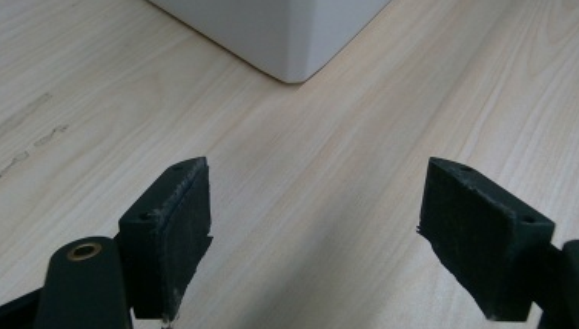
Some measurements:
Input: As seen in the photo, which lies farther from the camera: the spot at <29, 228> or the spot at <386, 94>? Answer in a sentence.
Output: Comparing how far the spot at <29, 228> and the spot at <386, 94> are from the camera, the farther is the spot at <386, 94>.
Input: Which is farther away in this picture, the spot at <238, 196> or the spot at <157, 56>? Answer in a sentence.
Output: Checking the spot at <238, 196> against the spot at <157, 56>, the farther from the camera turns out to be the spot at <157, 56>.
Input: How far does the spot at <218, 196> lie from the point of view of this shot? Answer in a sentence.
Output: The distance between the lens and the spot at <218, 196> is 0.17 m.
